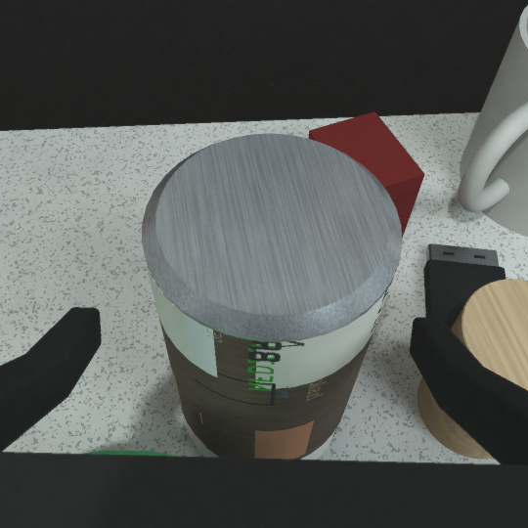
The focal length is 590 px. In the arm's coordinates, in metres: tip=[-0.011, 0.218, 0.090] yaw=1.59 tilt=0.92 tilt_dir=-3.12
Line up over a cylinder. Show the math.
Cylinder: pixel (518, 350)
Going straight down, the gripper lands at: (252, 452)
Gap right in the image: about 0.085 m
Gap up in the image: about 0.017 m
Image right, in the arm's axes = (cos(yaw), sin(yaw)) = (cos(1.59), sin(1.59)) = (-0.019, 1.000)
Image up, in the arm's axes = (-sin(yaw), cos(yaw)) = (-1.000, -0.019)
Move = gap right * image right + gap up * image up = 0.085 * (-0.019, 1.000) + 0.017 * (-1.000, -0.019) = (-0.019, 0.085) m
New position = tip + move = (-0.011, 0.218) + (-0.019, 0.085) = (-0.030, 0.303) m
Distance to move = sqrt((-0.019)^2 + 0.085^2) = 0.087 m
Lined up before moving (within 0.02 m)? 0.087 >= 0.02, so no
